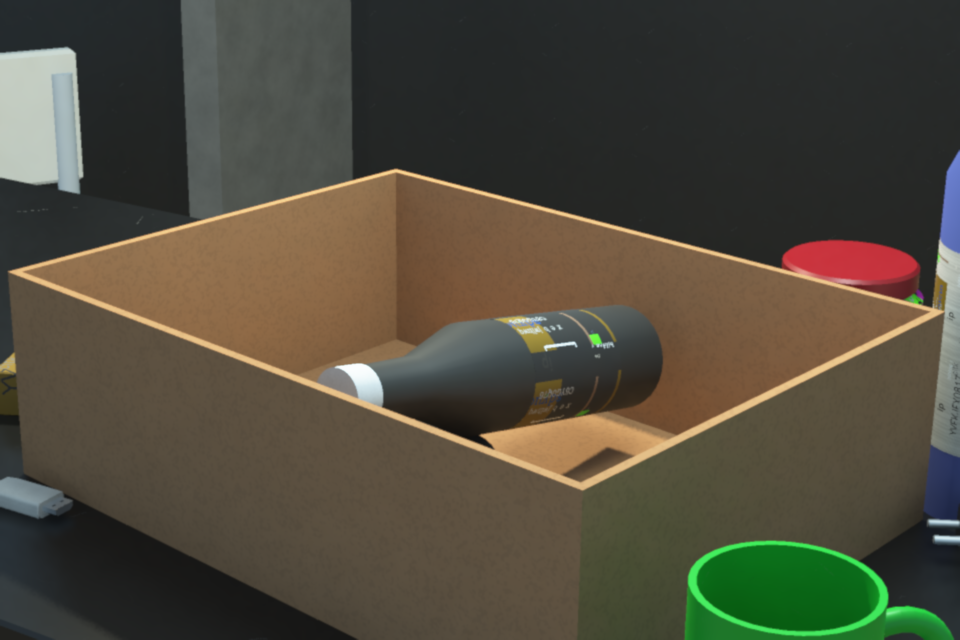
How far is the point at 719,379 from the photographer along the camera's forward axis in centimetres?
104.5

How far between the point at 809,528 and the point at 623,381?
158 mm

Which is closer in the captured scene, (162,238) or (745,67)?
(162,238)

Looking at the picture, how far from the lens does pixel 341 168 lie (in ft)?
10.332

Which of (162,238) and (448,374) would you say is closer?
(448,374)

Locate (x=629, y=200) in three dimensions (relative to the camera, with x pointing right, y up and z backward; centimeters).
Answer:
(32.8, 26.2, -396.0)

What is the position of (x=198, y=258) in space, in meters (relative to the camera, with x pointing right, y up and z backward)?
(-0.167, 0.037, -1.073)

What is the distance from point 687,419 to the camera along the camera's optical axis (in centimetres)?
106.8

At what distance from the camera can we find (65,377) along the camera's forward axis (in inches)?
38.07

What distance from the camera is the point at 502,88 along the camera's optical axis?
12.986 ft

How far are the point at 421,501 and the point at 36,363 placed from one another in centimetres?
29.0

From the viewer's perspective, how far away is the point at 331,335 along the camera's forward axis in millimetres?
1175

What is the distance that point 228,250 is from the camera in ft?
3.574

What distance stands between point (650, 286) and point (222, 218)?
0.258 m

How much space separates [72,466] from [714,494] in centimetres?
37.1

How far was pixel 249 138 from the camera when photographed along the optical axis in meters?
2.911

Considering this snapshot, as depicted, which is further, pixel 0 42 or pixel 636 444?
pixel 0 42
